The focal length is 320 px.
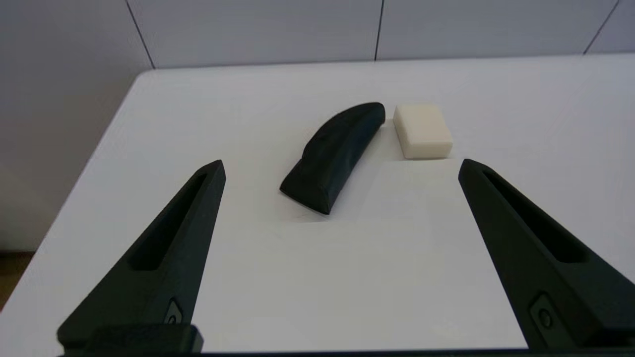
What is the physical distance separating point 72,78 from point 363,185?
56.0 cm

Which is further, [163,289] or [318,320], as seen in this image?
[318,320]

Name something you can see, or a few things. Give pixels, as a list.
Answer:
- glasses case (335, 153)

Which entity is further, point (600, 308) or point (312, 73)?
point (312, 73)

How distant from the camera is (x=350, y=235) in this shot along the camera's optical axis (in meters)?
0.342

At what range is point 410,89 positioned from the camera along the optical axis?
527mm

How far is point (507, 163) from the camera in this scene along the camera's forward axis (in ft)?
1.356

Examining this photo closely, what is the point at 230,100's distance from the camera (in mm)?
504

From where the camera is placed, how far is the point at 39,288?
303 mm

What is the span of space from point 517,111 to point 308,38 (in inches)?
14.08

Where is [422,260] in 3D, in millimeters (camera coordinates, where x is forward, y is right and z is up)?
(323, 101, -79)

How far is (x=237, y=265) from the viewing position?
0.319m

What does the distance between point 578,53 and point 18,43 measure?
98.7 centimetres

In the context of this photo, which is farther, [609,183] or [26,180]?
[26,180]

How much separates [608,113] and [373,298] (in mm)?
483

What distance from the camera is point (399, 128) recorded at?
438 millimetres

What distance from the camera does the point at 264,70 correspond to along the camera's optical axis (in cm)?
56.4

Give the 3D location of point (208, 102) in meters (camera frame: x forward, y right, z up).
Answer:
(0.500, -0.178, 0.125)
